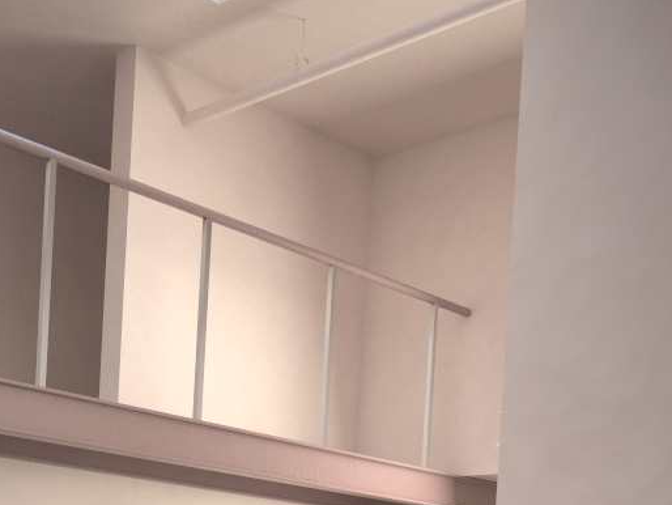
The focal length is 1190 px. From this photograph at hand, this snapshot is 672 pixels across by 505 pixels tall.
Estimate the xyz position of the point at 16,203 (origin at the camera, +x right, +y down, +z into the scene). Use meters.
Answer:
(-2.06, -0.32, 8.03)

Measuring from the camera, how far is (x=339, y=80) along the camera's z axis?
23.1 ft

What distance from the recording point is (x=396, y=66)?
687cm

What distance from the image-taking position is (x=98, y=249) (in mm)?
8471

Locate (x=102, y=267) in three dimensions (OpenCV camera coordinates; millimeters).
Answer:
(-1601, 86, 8467)

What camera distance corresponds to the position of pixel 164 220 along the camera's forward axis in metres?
6.65

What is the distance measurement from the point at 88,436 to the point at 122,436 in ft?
0.60

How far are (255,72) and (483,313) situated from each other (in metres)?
1.82

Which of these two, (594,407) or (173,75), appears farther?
(173,75)

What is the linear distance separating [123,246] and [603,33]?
5.14m

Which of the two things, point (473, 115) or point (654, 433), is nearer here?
point (654, 433)

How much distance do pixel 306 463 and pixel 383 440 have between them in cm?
149

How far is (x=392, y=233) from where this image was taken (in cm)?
781

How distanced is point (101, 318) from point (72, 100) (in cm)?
161

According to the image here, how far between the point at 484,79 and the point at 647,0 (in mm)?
5581

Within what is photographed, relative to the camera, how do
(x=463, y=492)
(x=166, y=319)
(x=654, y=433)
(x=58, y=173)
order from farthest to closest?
(x=58, y=173) > (x=463, y=492) > (x=166, y=319) > (x=654, y=433)

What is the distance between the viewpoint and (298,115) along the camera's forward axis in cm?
749

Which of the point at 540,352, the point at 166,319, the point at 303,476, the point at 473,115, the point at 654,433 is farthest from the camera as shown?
the point at 473,115

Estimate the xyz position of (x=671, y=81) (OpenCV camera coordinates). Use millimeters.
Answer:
(351, -166, 1407)

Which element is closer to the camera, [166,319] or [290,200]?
[166,319]

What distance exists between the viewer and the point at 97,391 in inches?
324

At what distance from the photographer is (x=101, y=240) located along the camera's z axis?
850 centimetres

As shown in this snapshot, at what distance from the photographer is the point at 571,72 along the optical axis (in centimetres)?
150
